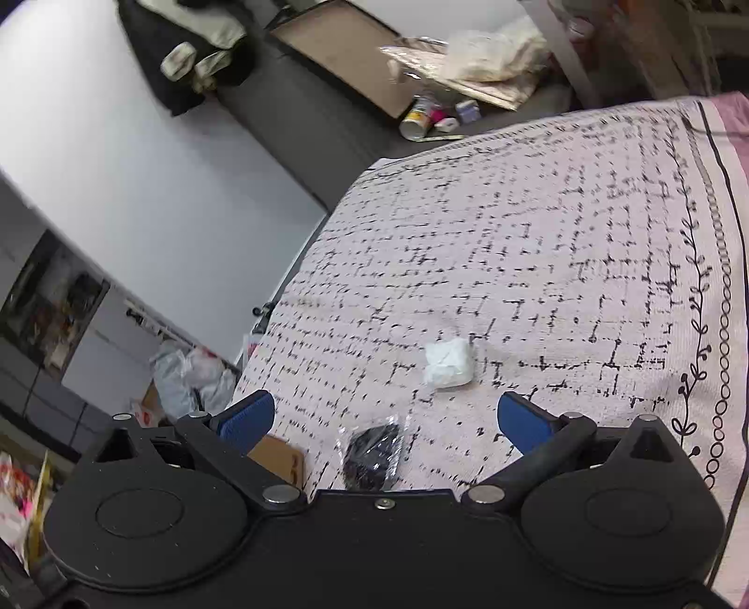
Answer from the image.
The white soft wad is approximately 42mm in width.
The bedspread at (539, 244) is at a depth of 326mm.
Looking through the camera, the white soft wad is about 286mm away.
